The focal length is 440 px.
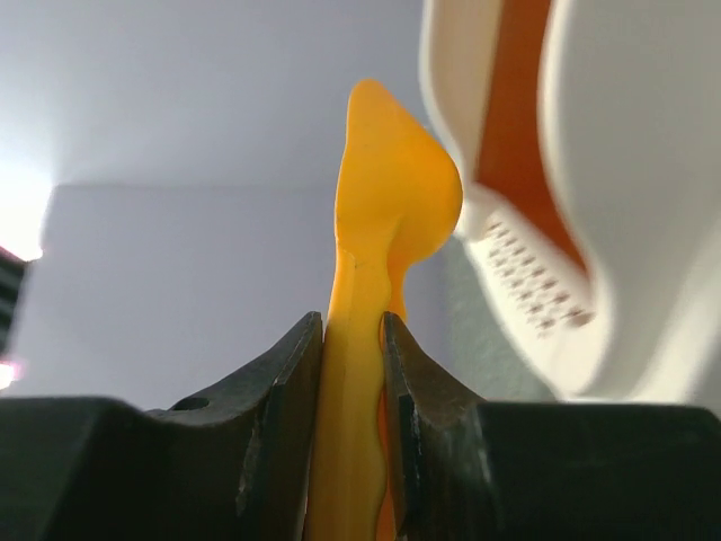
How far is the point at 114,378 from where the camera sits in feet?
2.748

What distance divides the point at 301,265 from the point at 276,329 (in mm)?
153

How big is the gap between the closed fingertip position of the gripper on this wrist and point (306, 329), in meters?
0.027

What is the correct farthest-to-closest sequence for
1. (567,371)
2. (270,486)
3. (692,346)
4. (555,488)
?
(567,371)
(692,346)
(270,486)
(555,488)

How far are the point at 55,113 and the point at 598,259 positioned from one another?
36.46 inches

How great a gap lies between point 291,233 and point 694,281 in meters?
0.913

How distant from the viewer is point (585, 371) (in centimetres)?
17.1

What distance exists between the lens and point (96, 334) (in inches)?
34.13

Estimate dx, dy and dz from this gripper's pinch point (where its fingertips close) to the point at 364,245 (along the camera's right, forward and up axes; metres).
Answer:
(0.004, 0.004, 0.026)

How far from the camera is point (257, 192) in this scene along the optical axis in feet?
3.388

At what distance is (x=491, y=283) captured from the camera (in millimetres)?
317

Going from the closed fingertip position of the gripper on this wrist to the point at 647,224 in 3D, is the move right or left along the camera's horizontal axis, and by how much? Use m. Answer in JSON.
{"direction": "right", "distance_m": 0.092}

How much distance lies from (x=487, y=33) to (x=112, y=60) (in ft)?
2.013

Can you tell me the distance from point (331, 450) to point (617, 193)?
0.113 meters

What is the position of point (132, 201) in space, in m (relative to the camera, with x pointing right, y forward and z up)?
(-0.531, 0.986, 0.150)

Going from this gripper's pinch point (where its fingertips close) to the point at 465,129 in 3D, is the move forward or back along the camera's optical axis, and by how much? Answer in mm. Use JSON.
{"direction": "forward", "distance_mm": 198}

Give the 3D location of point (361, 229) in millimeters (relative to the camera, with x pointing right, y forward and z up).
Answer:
(-3, 157, 14)

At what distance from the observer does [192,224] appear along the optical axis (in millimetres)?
980

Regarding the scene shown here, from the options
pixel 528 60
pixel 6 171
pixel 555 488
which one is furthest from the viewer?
pixel 6 171

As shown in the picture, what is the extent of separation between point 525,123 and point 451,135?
60 millimetres

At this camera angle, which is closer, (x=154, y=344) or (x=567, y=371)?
(x=567, y=371)

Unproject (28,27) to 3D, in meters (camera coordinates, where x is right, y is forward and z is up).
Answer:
(-0.476, 0.613, 0.336)

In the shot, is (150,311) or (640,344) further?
(150,311)

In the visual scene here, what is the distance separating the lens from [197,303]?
0.910 meters

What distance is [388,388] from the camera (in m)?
0.111

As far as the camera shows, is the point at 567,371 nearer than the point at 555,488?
No

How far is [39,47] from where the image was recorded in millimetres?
645
